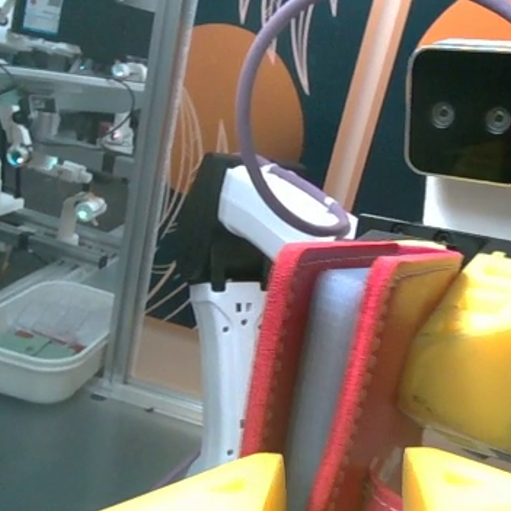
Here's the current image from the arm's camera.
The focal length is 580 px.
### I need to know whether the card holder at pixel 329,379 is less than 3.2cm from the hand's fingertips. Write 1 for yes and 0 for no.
1

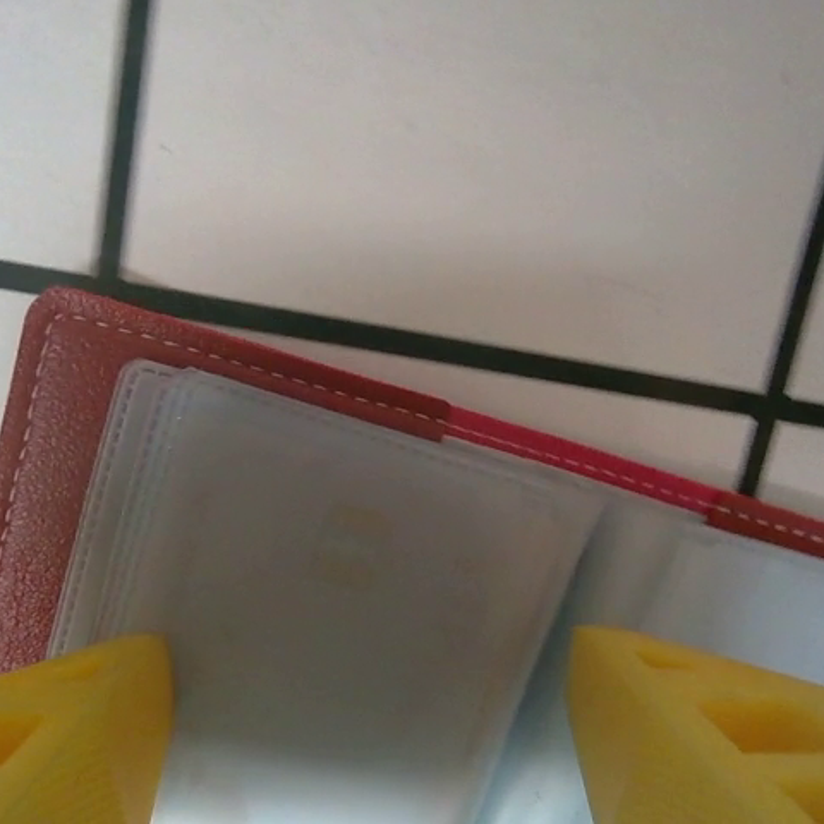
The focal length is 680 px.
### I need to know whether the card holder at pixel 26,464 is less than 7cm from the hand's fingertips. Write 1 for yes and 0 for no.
1

